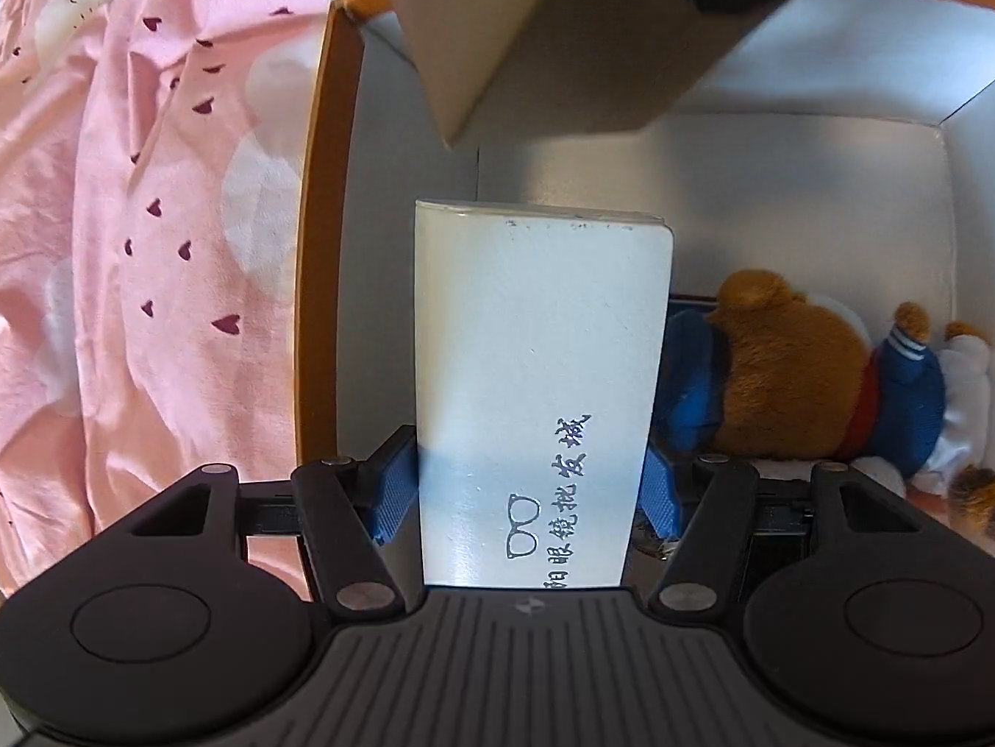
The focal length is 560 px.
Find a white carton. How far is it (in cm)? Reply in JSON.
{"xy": [538, 374], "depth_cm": 10.6}
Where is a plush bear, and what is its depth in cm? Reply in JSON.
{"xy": [812, 374], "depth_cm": 13.5}
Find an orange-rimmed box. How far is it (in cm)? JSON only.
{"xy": [321, 226], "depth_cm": 13.2}
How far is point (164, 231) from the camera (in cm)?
22.9
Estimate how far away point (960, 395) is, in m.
0.124
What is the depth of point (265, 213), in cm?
21.9
